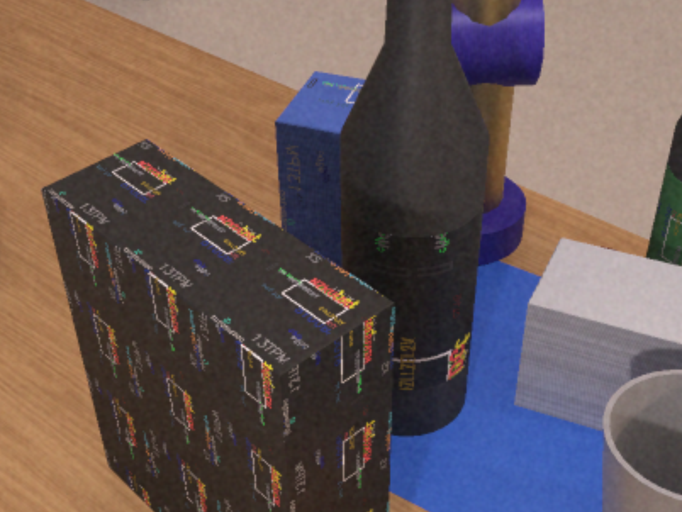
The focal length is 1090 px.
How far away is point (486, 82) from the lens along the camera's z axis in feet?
2.295

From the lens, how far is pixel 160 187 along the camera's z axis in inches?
19.94

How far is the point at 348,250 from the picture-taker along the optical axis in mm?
588

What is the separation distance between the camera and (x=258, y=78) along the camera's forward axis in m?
0.992

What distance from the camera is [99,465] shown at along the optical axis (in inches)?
24.97

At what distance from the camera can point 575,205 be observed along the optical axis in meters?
2.083

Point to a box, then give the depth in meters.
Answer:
(613,328), 0.602 meters

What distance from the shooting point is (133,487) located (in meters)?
0.613

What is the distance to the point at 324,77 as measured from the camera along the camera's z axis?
0.679 m
